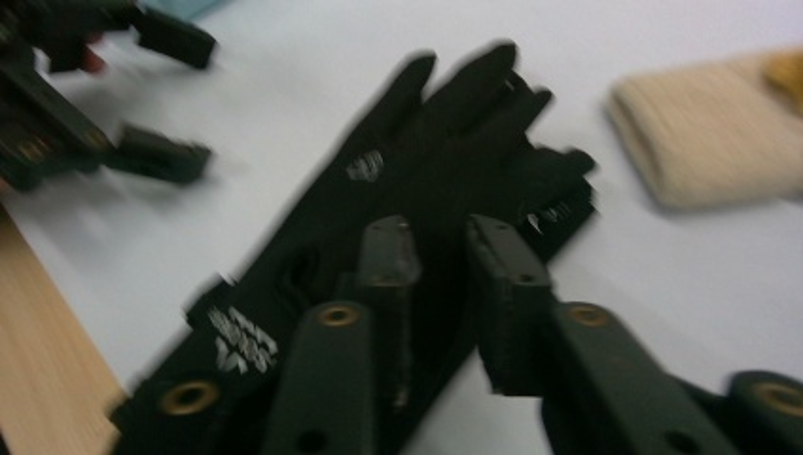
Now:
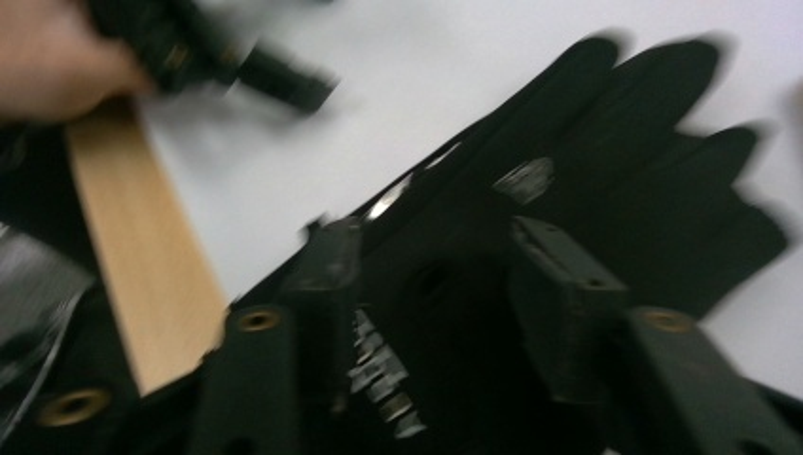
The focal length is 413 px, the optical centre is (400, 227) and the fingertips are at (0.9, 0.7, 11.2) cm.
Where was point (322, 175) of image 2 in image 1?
[213, 239]
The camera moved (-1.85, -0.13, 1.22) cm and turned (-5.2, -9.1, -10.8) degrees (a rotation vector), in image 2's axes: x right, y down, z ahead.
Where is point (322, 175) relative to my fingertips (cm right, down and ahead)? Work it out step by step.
In image 1: (213, 239)
Lens distortion: small
With the camera's turn undone = (213, 239) rotated by (5.2, 9.1, 10.8) degrees = (291, 174)
Disparity in x = 291 - 322 = -31 px
Pixels from centre = 291 - 400 = -109 px
Depth = (focal length · move right - pixels from centre · move ahead) / disparity = (413 · (-1.85) - (-109) · 1.22) / (-31) = (-764.05 - (-132.98)) / (-31) = -631.07 / (-31) = 20.4 cm
Right of the camera = (x - centre x) · depth / focal length = (322 - 400) · 20.4 / 413 = -3.9 cm
Down from the camera = (y - centre y) · depth / focal length = (175 - 227) · 20.4 / 413 = -2.6 cm
Offset = (right, down, depth) - fingertips = (-3.9, -2.6, 20.4) - (0.9, 0.7, 11.2) = (-4.8, -3.3, 9.2) cm
Would the fingertips close on that exact spot? no
